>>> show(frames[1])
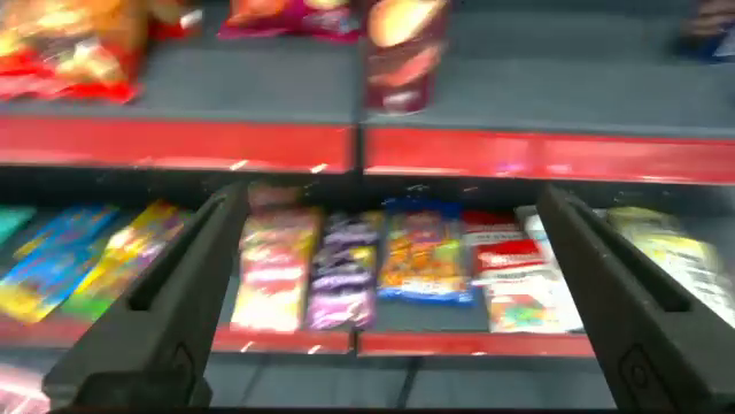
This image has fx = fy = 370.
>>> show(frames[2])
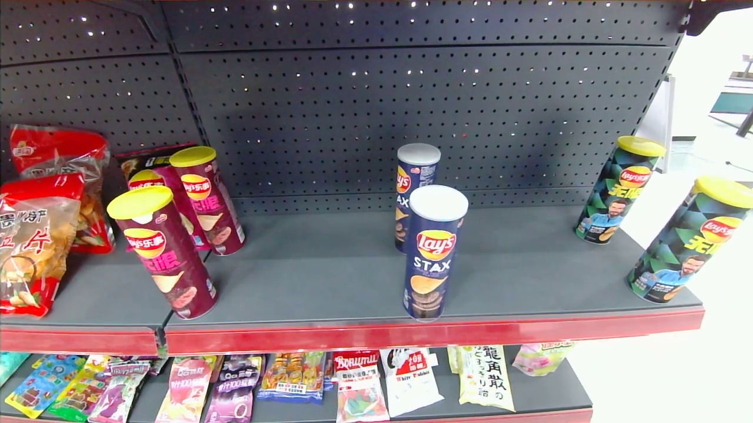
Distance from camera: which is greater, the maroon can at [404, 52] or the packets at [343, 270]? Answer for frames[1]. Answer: packets
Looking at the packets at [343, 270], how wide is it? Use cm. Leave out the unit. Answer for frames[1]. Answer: 11.7
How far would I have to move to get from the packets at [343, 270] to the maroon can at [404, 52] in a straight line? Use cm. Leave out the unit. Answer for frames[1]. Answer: 46.0
